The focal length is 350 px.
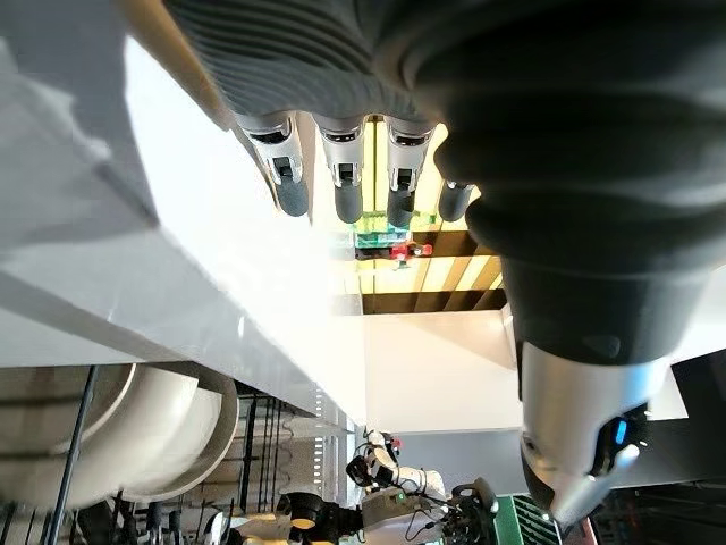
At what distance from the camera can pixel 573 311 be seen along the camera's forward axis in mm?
62

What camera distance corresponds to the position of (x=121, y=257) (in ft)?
0.246

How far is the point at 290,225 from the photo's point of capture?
18.4 centimetres

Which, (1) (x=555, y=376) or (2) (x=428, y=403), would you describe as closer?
(1) (x=555, y=376)

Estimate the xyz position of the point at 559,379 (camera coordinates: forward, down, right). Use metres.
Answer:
(0.074, 0.018, 0.039)

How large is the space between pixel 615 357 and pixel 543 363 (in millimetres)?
13

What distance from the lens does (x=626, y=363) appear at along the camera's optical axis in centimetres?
6.5

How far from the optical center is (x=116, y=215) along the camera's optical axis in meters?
0.064

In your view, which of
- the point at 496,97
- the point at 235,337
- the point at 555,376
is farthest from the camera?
the point at 235,337

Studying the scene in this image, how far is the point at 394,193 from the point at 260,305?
0.308 feet

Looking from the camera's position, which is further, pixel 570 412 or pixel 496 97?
pixel 570 412

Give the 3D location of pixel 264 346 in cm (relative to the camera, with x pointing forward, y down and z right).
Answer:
(14.9, 2.3, -4.5)

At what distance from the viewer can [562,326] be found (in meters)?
0.065

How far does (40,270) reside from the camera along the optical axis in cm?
7.5

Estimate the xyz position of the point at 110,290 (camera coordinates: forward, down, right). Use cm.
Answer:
(8.7, -0.1, -6.4)

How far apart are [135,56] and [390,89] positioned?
0.049 m

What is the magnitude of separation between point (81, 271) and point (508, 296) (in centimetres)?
9.2

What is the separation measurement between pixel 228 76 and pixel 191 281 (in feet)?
0.155

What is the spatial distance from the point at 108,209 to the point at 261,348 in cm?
9.5

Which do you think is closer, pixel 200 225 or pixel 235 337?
pixel 200 225

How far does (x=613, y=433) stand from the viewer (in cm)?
7.7

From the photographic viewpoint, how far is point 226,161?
4.02 inches

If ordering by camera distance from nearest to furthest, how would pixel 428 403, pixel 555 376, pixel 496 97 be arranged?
pixel 496 97
pixel 555 376
pixel 428 403
